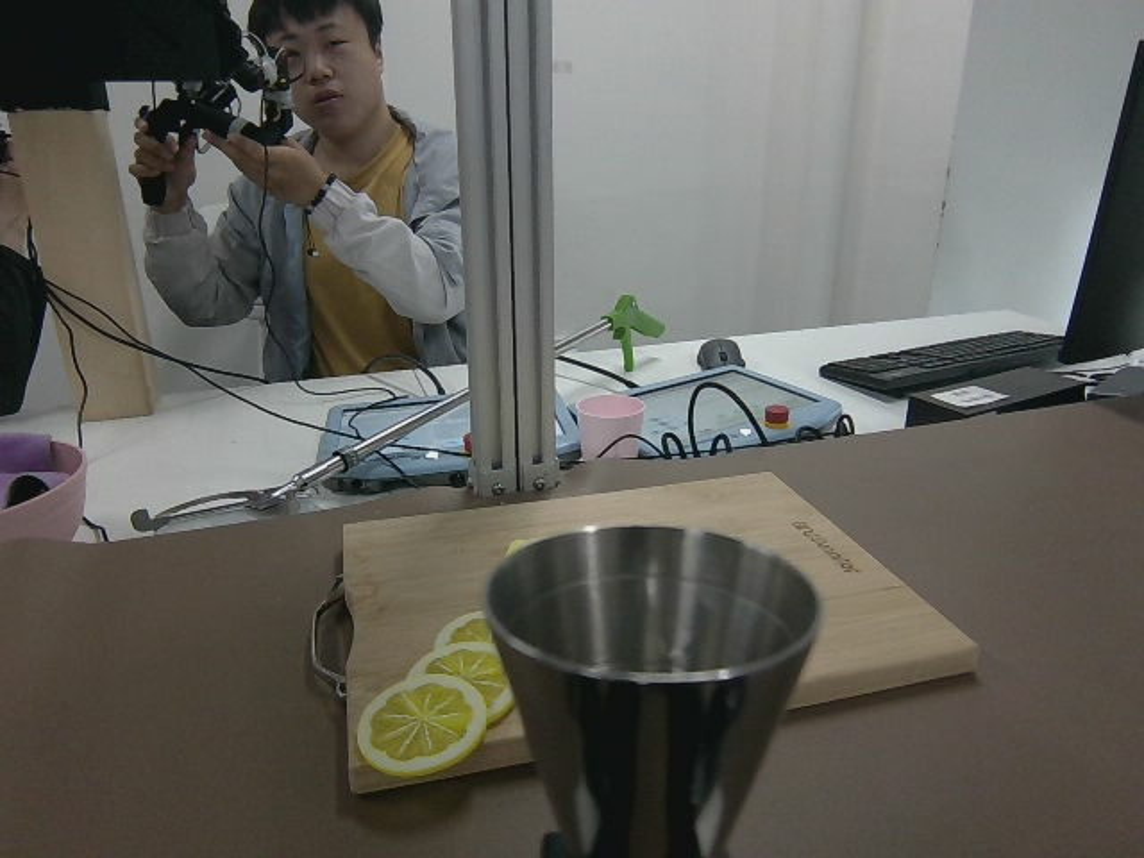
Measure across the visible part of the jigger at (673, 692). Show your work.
Actual size ≈ 4.6 cm
Edge pixels: (515, 692), (789, 692)
Apparent size = 789 - 515 = 274 px
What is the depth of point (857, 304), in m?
2.531
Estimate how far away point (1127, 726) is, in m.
0.409
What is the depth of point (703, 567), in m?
0.173
